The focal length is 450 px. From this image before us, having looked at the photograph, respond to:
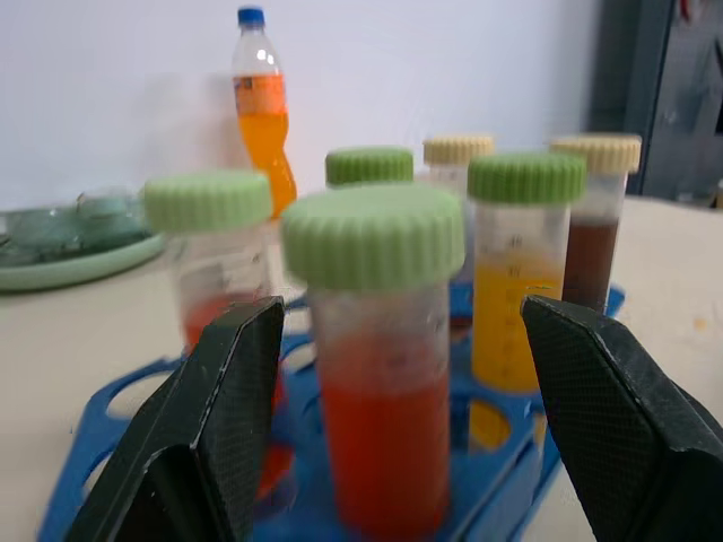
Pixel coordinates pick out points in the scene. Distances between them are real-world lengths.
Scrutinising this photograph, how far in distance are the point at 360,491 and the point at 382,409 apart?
0.078 ft

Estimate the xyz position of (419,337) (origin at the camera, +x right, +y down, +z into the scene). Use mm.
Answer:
(11, 13, 87)

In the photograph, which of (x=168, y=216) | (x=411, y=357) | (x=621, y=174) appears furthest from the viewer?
(x=621, y=174)

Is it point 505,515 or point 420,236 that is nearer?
point 420,236

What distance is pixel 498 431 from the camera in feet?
0.467

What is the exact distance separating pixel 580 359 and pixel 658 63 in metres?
1.209

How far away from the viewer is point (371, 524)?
101 mm

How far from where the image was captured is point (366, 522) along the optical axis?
0.332 feet

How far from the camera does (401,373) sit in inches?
3.49

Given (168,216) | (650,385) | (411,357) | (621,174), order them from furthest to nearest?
(621,174), (168,216), (411,357), (650,385)

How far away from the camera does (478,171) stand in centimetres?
13.9

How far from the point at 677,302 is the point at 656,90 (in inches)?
36.26

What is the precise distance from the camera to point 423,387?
92 millimetres

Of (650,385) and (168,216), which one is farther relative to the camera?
(168,216)

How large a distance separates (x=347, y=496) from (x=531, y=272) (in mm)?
87

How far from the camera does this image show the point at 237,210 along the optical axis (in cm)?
12.0

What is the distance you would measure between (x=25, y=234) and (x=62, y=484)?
39.3 centimetres

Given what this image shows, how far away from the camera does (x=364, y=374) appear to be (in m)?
0.088

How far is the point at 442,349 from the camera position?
0.093 metres

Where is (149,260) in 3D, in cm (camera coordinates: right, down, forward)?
(-22.1, -1.3, 46.2)

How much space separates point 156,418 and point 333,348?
3.6cm

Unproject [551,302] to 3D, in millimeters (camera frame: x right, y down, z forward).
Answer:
(40, 6, 94)

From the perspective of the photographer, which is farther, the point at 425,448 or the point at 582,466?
the point at 425,448
